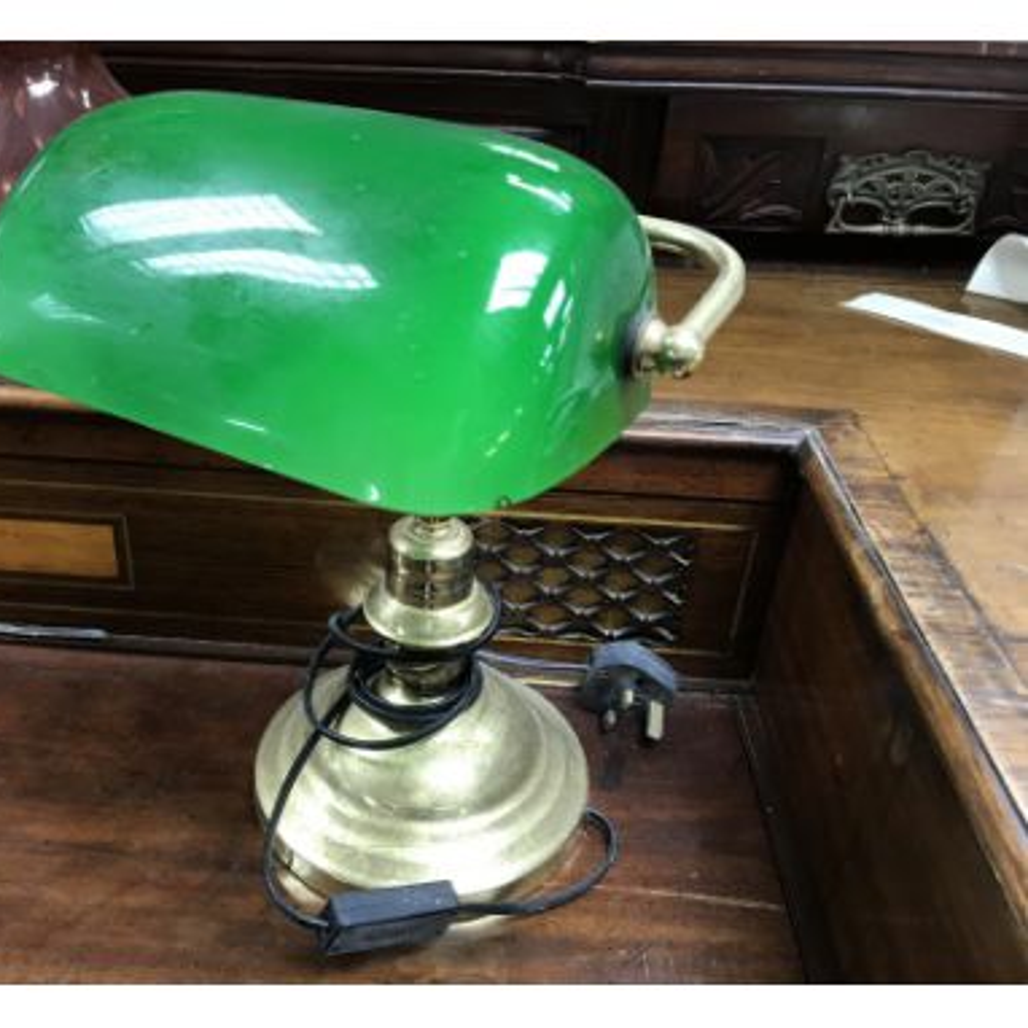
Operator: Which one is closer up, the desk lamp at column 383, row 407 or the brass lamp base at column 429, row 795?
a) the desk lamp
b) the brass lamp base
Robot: a)
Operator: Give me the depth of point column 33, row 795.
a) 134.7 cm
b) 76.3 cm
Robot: b)
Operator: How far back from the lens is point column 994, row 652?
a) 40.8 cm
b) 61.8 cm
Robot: b)
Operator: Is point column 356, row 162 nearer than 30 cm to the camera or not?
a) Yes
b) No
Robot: b)
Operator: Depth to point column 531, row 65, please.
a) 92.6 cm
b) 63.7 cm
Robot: a)
